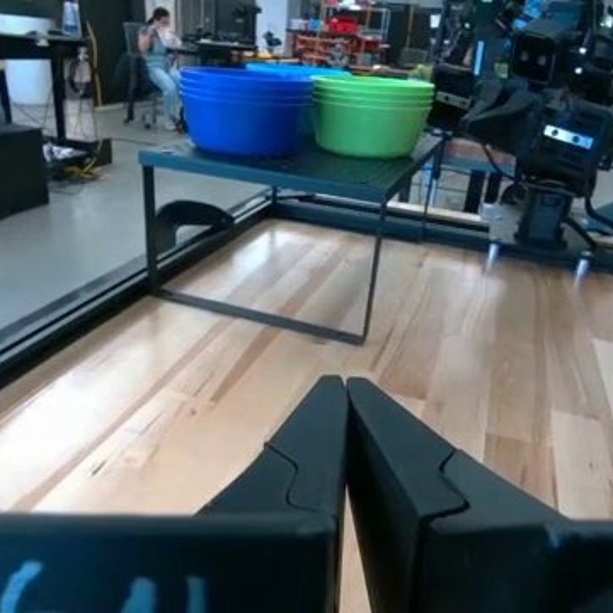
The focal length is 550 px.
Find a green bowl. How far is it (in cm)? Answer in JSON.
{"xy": [372, 133], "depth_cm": 49.1}
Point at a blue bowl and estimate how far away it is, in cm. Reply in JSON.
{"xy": [251, 126], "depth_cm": 45.1}
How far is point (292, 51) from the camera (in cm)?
372.4
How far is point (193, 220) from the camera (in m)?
0.66
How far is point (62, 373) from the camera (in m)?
0.40
